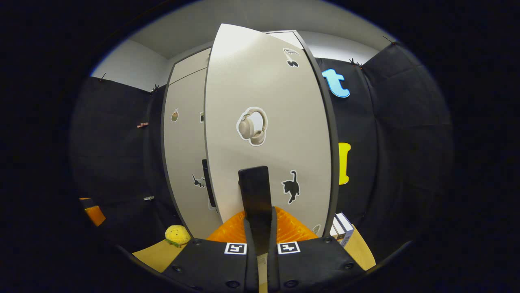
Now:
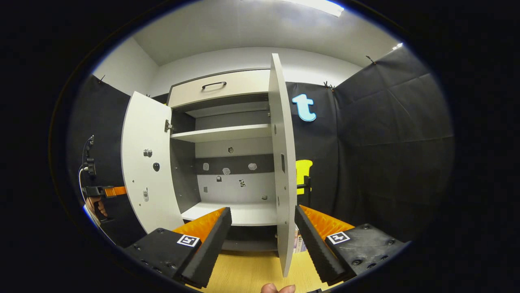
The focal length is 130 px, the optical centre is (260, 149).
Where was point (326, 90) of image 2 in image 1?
[353, 67]
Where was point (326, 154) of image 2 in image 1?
[364, 136]
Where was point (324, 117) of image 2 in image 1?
[358, 94]
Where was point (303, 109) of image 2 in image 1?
[334, 84]
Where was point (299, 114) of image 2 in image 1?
[331, 89]
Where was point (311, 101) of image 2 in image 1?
[341, 77]
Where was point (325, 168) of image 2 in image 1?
[364, 153]
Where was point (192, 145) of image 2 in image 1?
hidden
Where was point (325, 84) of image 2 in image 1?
[351, 61]
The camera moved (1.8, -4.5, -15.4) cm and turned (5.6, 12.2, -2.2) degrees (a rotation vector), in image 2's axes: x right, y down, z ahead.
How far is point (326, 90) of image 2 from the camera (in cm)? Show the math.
Same point in image 1: (353, 67)
Lens distortion: too large to triangulate
Estimated depth ≈ 107.8 cm
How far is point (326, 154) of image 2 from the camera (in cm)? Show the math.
Same point in image 1: (364, 136)
Lens distortion: too large to triangulate
Estimated depth ≈ 102.4 cm
